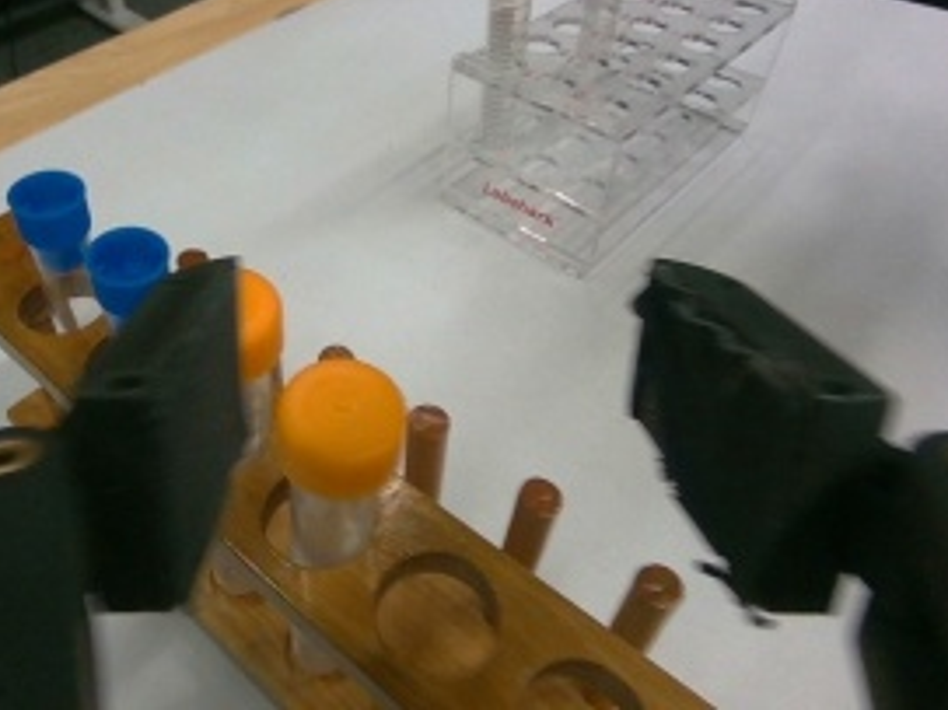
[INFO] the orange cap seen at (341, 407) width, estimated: 20mm
